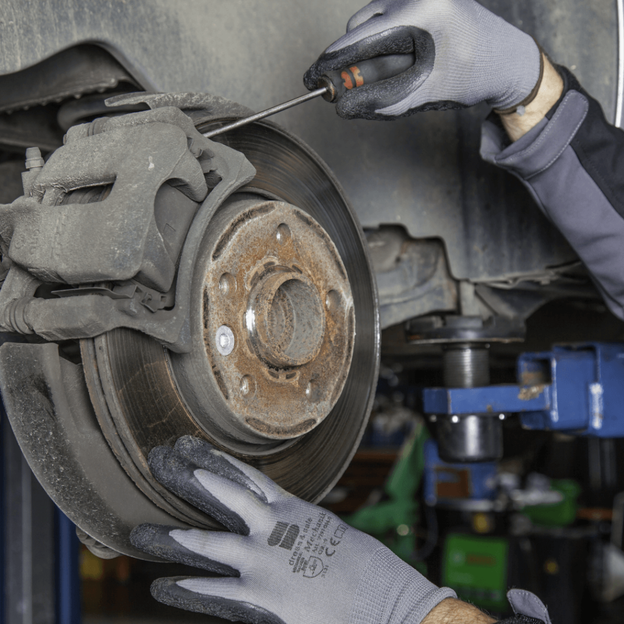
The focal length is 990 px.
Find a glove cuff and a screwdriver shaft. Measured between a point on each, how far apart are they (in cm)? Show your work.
Glove cuff: at (533, 90), depth ≈ 88.7 cm
Screwdriver shaft: at (265, 113), depth ≈ 75.3 cm
Offset in the image plane ≈ 23.7 cm
Depth offset = 88.7 - 75.3 = 13.4 cm
Total distance = √(offset in the image plane² + depth offset²) = √(23.7² + 13.4²) = 27.2 cm
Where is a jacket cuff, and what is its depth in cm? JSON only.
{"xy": [538, 136], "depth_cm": 88.9}
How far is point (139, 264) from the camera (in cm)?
65.1
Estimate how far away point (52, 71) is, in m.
0.847
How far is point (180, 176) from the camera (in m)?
0.681
